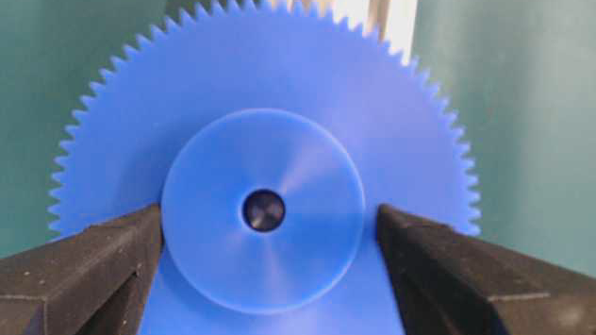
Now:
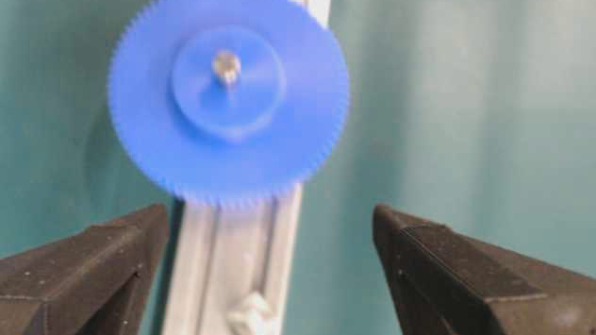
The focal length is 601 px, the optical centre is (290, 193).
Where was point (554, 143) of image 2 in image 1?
out of view
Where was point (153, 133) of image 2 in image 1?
hidden
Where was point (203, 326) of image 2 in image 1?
out of view
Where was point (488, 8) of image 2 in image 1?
out of view
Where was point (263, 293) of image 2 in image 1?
out of view
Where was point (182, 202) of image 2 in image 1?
out of view
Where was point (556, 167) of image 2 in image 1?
out of view
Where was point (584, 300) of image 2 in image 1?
on the gripper
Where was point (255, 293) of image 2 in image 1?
out of view
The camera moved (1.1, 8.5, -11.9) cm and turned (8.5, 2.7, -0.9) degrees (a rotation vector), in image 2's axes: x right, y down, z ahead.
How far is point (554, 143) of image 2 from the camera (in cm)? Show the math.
Match in image 1: out of view, so can't triangulate
Depth by eye ~ 36.3 cm
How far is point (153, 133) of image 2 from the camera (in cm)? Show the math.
Match in image 1: hidden, so can't triangulate
Depth by eye ~ 28.9 cm
